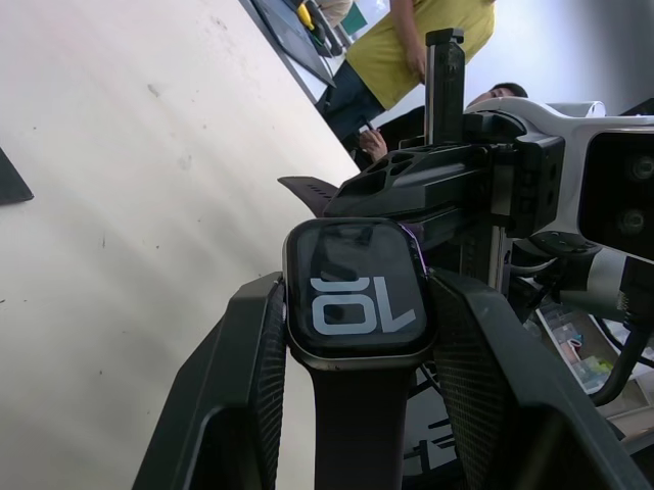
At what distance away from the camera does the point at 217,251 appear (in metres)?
0.227

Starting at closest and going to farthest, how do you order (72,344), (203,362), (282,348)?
(203,362) < (282,348) < (72,344)

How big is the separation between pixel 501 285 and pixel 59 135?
0.196 meters

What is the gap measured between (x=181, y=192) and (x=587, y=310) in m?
0.324

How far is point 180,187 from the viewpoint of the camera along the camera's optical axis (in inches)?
9.00

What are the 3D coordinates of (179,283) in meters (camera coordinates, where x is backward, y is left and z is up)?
(-0.190, 0.069, -0.019)

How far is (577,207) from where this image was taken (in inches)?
5.94

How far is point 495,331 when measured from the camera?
67 mm

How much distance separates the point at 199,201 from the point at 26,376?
0.449ft

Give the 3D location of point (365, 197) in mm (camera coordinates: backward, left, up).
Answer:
(-116, -12, 13)

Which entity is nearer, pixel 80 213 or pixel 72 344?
pixel 72 344

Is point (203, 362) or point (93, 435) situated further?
point (93, 435)

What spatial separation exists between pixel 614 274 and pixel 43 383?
0.358 meters

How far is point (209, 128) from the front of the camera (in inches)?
11.62

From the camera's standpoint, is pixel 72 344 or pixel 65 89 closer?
pixel 72 344

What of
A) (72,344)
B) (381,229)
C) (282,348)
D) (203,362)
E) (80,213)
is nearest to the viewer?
(203,362)

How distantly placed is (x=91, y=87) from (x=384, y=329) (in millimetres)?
207

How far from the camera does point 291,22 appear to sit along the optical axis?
0.935m

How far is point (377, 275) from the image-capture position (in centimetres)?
9.7

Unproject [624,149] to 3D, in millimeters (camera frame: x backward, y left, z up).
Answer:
(-133, -101, 32)

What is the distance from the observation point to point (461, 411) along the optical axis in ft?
0.248

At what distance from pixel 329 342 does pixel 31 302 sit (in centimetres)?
10.6

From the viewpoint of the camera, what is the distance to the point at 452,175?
0.426 ft
